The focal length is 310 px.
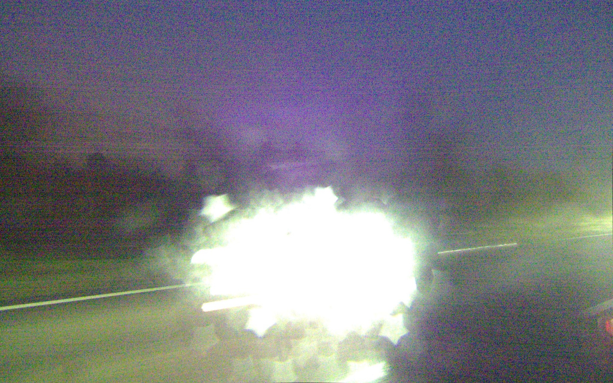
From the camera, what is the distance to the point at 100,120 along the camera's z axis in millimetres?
8145

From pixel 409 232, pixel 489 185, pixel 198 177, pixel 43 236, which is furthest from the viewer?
pixel 489 185

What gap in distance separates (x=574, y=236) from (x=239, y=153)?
43.0 ft

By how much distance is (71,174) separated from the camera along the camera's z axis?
7.61 meters

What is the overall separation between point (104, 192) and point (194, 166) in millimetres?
2261

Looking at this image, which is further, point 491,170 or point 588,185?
point 588,185

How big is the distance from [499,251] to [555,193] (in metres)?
21.2

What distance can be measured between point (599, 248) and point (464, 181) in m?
6.92

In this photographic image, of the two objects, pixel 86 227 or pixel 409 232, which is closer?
pixel 409 232

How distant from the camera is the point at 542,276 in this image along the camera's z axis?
5826 mm

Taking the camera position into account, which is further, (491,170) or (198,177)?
(491,170)

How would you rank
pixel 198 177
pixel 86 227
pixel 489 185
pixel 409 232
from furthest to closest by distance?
pixel 489 185, pixel 198 177, pixel 86 227, pixel 409 232

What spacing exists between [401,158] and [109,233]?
42.0ft

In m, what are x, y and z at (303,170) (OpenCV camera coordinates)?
(-0.18, -0.77, 10.74)

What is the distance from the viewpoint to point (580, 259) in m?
7.60

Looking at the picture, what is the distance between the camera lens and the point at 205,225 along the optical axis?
9.14 metres

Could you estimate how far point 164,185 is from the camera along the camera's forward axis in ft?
30.1

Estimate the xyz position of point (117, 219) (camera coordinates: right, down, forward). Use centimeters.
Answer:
(-484, 63, 793)

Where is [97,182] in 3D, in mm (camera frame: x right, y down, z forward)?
(-5369, -289, 7975)

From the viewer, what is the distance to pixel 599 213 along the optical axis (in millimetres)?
23167

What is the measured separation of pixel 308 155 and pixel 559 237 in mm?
10000

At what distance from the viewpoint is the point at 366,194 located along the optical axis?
12462 mm

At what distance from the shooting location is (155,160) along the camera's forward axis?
8.49 meters
